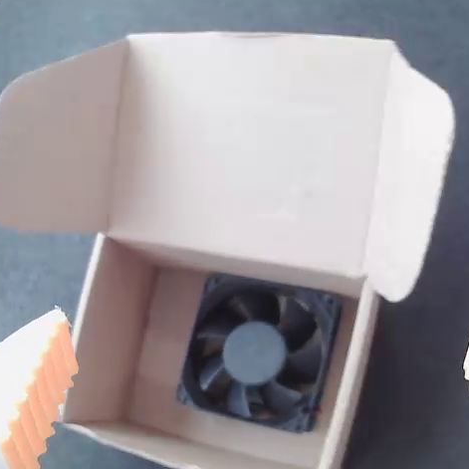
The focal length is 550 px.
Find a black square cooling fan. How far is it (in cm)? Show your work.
Position in the image: (258, 351)
Endpoints: (192, 333), (327, 367)
Size in the image = sqrt((327 - 192)^2 + (367 - 333)^2) = 139 px
True size ≈ 9.4 cm
Depth = focal length * true size / size in the image = 550 * 9.4 / 139 = 37.2 cm
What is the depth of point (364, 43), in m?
0.270
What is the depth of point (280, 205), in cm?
29.9
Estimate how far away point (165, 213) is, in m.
0.321
